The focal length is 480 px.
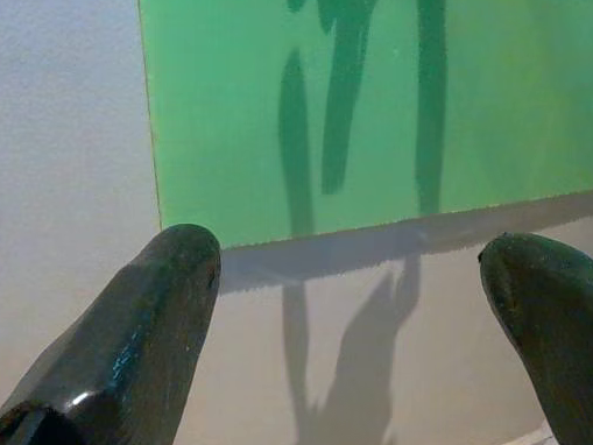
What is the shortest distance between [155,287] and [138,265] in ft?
0.033

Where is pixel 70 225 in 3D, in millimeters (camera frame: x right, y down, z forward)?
(-137, 2, 297)

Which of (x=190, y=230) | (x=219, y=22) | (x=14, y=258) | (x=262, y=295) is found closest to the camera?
(x=190, y=230)

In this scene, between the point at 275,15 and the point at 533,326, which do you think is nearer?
the point at 533,326

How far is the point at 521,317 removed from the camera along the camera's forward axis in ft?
0.290

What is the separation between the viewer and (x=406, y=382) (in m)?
0.547

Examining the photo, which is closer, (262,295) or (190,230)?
(190,230)

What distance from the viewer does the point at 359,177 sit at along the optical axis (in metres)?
0.305

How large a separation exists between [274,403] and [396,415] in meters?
0.190

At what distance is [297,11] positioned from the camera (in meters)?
0.238

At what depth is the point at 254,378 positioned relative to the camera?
0.440m

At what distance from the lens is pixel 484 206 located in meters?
0.368

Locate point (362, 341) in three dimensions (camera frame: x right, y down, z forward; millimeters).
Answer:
(66, 118, 469)

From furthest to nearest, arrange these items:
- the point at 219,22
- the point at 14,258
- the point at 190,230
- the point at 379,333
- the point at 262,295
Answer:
the point at 379,333 → the point at 262,295 → the point at 14,258 → the point at 219,22 → the point at 190,230

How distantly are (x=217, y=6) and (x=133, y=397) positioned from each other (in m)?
0.210

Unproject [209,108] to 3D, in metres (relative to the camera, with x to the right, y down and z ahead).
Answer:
(-0.046, -0.061, 0.255)

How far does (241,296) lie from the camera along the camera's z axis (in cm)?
37.0

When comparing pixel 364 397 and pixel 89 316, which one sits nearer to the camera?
pixel 89 316

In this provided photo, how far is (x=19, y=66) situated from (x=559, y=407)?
265 mm

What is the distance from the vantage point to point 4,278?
303mm

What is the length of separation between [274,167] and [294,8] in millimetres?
88

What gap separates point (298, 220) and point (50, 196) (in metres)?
0.146

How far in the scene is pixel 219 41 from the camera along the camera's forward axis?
0.783 feet
